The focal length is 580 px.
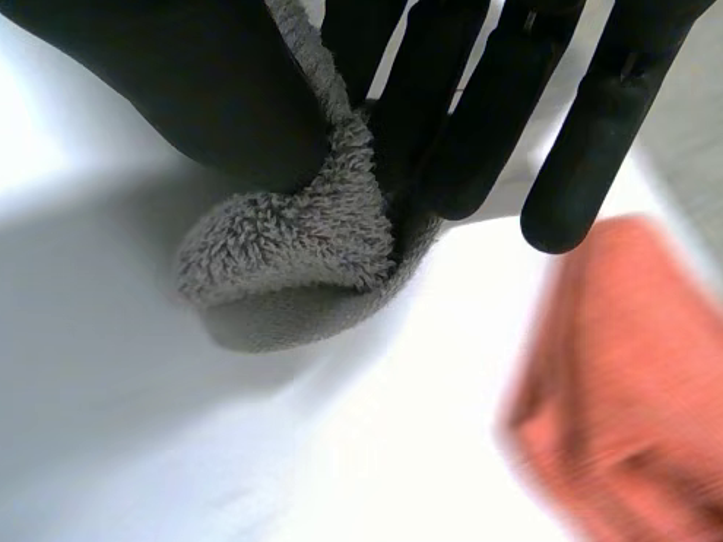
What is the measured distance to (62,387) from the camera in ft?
0.507

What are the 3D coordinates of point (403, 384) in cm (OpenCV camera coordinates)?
(1.7, 4.5, 23.3)

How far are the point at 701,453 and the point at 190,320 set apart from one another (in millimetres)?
198

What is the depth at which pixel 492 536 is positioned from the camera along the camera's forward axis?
23.1 cm

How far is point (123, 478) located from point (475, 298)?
0.594 ft

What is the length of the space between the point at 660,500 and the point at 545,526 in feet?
0.163

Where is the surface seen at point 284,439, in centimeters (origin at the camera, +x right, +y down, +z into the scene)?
(-2.5, 5.4, 19.0)

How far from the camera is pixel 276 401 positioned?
0.636ft

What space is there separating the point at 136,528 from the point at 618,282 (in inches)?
9.91

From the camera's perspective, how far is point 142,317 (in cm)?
17.5

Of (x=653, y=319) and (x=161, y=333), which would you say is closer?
(x=161, y=333)

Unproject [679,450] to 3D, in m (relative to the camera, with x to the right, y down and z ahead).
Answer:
(0.124, 0.070, 0.223)

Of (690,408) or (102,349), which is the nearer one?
(102,349)

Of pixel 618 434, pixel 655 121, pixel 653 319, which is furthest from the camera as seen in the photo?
pixel 655 121

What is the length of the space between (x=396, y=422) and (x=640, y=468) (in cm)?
10.4

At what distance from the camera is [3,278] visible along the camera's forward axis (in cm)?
15.5

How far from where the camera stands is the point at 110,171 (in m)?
0.186

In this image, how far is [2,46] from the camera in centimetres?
17.9

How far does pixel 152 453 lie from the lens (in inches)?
6.41

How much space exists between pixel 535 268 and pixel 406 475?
0.544 feet

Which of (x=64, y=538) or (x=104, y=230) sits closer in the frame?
(x=64, y=538)

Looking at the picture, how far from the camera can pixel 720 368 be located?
31.0cm

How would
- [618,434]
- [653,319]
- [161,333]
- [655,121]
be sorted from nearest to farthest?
1. [161,333]
2. [618,434]
3. [653,319]
4. [655,121]
